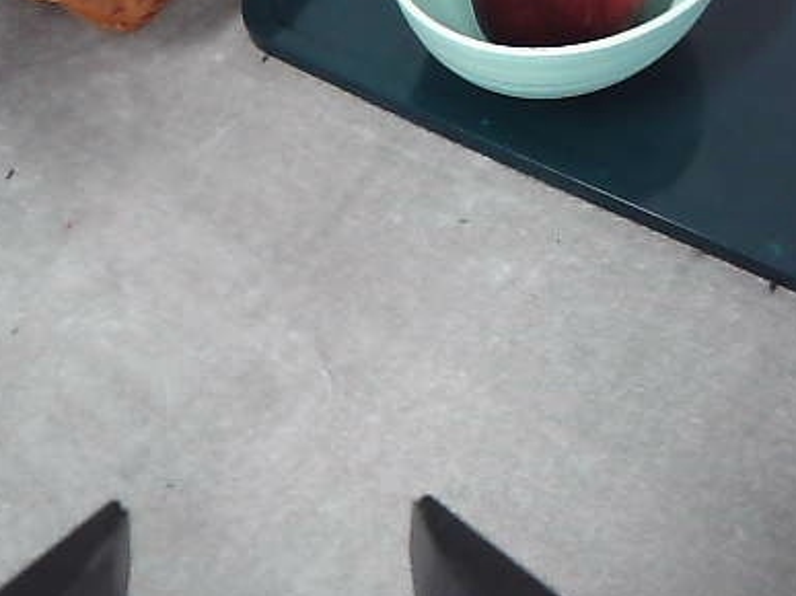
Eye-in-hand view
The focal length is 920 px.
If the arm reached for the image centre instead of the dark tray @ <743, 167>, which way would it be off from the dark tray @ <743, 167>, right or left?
left
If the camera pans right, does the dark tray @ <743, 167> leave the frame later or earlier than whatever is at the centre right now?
later
